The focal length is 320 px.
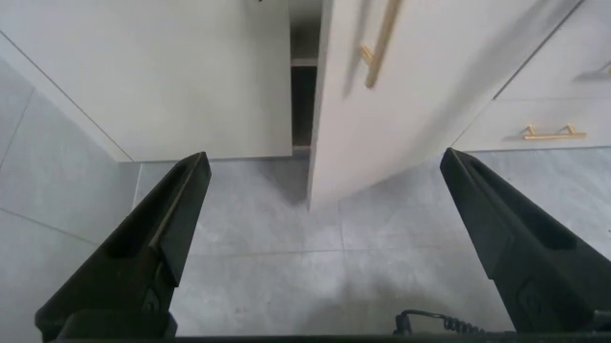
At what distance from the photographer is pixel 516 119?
71.4cm

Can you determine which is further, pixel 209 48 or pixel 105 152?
pixel 105 152

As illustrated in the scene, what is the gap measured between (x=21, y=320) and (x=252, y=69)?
541 millimetres

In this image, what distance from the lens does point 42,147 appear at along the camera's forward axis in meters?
0.533

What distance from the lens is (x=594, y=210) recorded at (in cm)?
88.1

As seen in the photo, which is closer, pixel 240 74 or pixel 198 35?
pixel 198 35

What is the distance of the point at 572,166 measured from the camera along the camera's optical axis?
93.6 cm

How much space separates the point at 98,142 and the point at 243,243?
40.7 cm

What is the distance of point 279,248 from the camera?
2.640 feet

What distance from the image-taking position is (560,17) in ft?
1.523

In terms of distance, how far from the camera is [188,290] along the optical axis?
0.754m

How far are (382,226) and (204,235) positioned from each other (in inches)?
18.53

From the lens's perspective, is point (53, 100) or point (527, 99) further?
point (527, 99)

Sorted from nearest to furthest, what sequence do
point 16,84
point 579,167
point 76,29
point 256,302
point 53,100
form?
point 76,29 < point 16,84 < point 53,100 < point 256,302 < point 579,167

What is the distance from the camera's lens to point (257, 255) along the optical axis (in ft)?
2.609

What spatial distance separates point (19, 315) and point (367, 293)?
66.9 centimetres

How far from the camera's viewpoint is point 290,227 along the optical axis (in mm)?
829

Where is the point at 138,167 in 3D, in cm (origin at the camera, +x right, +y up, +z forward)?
(-46.0, 1.0, 85.1)

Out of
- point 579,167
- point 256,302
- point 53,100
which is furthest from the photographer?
point 579,167

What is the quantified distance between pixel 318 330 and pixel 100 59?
0.700 meters

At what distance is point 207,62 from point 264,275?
51.8 cm

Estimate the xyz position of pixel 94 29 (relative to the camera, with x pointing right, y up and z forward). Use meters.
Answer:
(-0.287, 0.194, 0.421)

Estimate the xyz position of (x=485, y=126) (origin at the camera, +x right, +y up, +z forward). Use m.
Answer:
(0.418, 0.105, 0.730)
